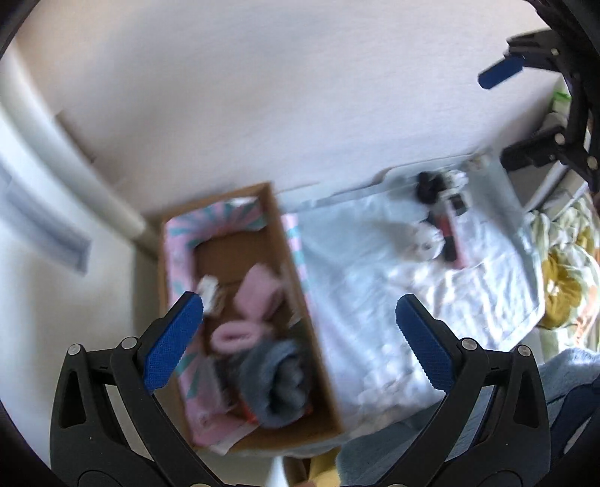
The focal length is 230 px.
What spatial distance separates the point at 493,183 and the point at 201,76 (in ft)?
1.928

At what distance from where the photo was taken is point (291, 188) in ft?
1.205

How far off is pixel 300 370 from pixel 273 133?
0.907ft

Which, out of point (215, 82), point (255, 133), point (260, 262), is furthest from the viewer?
point (260, 262)

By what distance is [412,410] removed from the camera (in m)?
0.237

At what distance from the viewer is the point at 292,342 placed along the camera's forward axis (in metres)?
0.224

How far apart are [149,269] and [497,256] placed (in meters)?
0.663

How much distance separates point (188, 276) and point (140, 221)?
4.97 inches

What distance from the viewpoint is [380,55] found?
18.5 cm

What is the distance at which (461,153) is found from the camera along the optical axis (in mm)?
370

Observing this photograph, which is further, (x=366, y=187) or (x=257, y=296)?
(x=366, y=187)

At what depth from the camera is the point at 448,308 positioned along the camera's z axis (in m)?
0.301

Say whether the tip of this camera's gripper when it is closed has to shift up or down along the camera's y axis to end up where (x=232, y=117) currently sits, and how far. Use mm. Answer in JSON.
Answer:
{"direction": "up", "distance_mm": 180}

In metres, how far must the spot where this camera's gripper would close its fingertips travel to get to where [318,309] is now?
0.204

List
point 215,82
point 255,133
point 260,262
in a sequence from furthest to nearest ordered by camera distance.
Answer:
point 260,262 > point 255,133 > point 215,82

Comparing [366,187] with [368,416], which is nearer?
[368,416]

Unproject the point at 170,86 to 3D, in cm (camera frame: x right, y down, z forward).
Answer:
(-13.5, -16.2, 17.1)

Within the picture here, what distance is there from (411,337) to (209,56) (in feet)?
0.891

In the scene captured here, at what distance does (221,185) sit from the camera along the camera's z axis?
0.326 metres

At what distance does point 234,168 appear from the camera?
30.4cm

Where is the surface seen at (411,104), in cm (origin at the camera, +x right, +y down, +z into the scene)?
(15.9, -19.3, 25.5)

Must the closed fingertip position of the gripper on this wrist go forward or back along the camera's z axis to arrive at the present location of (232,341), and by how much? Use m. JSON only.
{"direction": "forward", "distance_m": 0.134}

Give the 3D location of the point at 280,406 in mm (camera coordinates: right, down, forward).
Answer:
(-19, 167, 188)

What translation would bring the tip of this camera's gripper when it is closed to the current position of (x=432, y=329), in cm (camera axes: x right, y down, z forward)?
(5.1, -0.1, -5.7)

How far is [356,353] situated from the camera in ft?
0.949

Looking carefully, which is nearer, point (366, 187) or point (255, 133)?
point (255, 133)

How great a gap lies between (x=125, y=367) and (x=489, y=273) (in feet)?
1.598
